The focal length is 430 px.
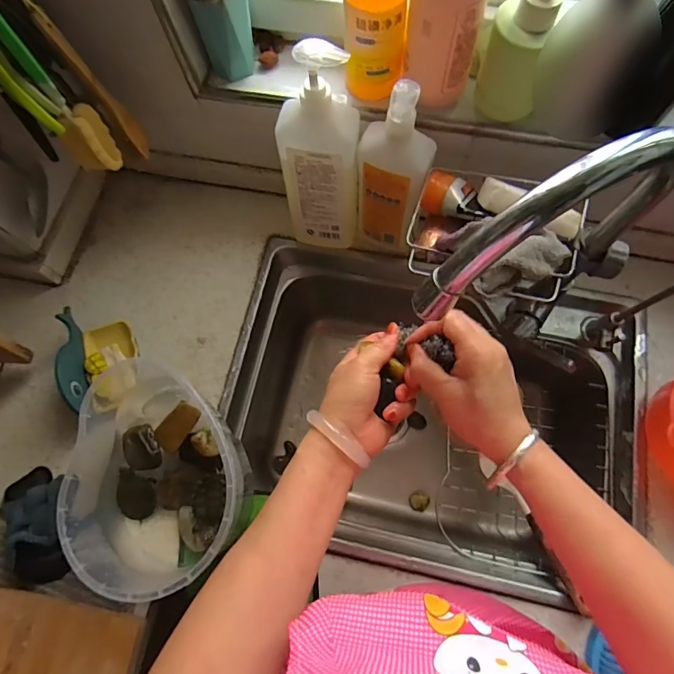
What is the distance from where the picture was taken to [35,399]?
0.63m

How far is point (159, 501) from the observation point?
545mm

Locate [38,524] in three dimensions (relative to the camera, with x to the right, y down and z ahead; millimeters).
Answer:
(-379, 238, 549)

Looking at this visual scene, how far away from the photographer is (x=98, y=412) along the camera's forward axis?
591mm

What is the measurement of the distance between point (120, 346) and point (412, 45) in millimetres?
539

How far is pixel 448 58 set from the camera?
45.4cm

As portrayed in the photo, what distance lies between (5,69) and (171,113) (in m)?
0.20

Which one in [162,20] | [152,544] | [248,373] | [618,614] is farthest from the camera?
[248,373]

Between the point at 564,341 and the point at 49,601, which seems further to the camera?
the point at 564,341

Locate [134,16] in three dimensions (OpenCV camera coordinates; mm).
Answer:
(-237, -375, 506)

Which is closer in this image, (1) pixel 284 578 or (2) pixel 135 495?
(1) pixel 284 578

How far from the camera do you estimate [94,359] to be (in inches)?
23.82

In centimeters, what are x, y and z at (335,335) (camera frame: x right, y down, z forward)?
(-0.2, -0.2, 82.5)

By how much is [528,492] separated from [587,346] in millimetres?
390

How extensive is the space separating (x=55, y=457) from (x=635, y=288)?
867mm

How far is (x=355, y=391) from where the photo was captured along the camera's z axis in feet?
1.20

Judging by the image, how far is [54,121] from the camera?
1.576 feet

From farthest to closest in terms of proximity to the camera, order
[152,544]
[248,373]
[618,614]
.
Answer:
[248,373] > [152,544] > [618,614]

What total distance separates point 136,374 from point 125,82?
397 millimetres

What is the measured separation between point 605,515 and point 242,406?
0.46 meters

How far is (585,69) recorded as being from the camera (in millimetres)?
460

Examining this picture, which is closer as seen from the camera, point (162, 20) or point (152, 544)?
point (162, 20)

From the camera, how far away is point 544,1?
0.40 metres
